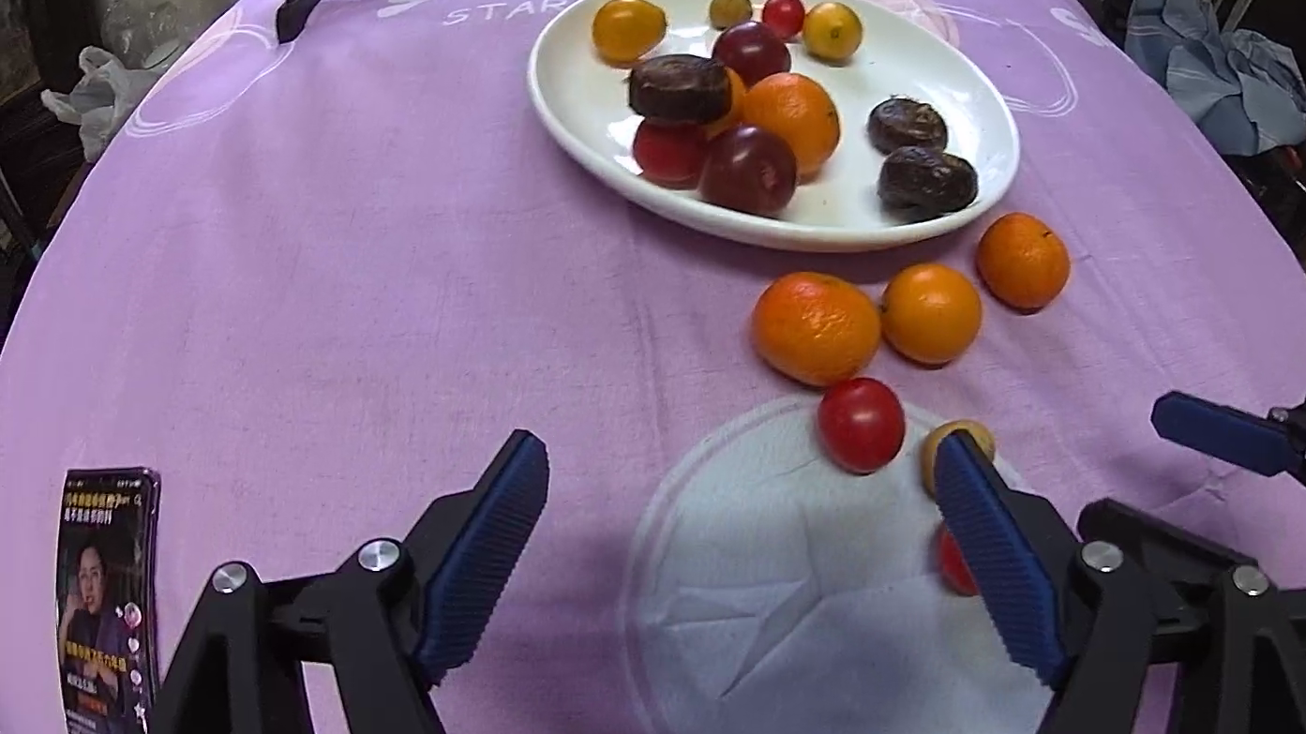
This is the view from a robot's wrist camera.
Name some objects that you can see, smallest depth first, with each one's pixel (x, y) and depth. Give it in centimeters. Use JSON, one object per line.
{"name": "red cherry tomato", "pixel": [955, 573], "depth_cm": 15.5}
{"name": "red cherry tomato", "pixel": [861, 421], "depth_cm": 17.3}
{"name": "dark brown dried mushroom", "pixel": [689, 89], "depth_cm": 20.6}
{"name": "red cherry tomato", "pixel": [669, 155], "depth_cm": 22.3}
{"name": "dark brown dried mushroom", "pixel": [918, 181], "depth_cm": 22.4}
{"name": "dark brown dried mushroom", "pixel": [895, 123], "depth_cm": 27.1}

